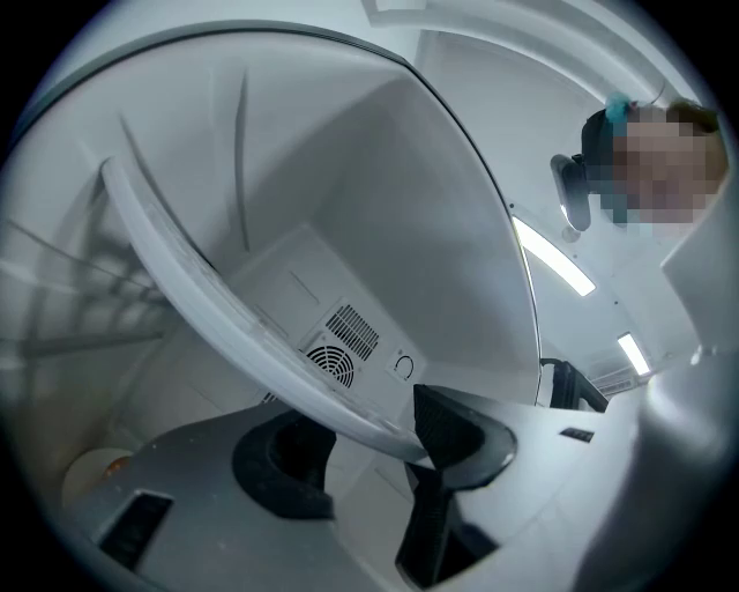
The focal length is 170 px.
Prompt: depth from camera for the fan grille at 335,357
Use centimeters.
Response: 22.5

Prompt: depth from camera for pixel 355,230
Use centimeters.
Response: 19.4

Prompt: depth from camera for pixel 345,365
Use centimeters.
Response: 23.1

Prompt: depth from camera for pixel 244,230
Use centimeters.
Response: 11.9

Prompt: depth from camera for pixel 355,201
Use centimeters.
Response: 16.3

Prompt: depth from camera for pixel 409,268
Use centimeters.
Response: 19.2

